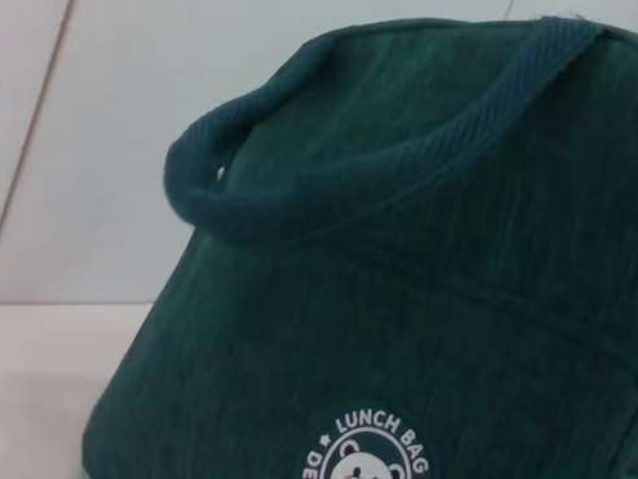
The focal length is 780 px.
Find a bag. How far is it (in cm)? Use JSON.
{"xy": [482, 251], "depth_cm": 25.0}
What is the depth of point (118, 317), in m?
0.459
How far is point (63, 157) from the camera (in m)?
0.419
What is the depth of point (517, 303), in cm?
24.5
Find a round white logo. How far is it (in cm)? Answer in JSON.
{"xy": [370, 443], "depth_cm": 25.1}
